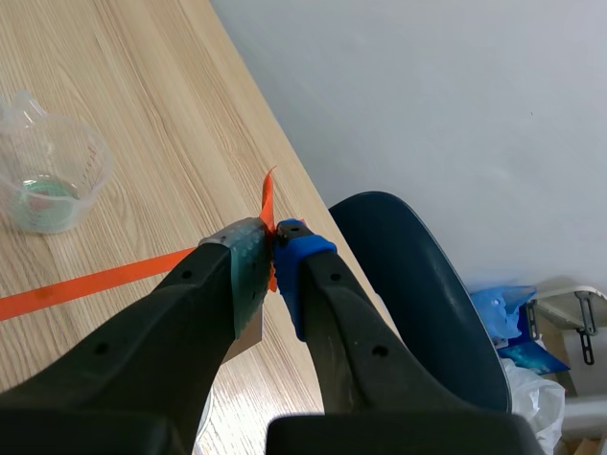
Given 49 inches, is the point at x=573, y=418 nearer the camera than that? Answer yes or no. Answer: no
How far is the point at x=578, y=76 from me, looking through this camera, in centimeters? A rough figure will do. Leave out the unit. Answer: 92
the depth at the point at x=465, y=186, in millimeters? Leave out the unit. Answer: 1268
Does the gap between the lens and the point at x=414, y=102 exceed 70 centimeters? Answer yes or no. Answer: yes
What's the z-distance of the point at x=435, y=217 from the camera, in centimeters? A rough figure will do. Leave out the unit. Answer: 141
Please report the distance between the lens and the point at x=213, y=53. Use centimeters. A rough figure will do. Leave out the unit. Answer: 66
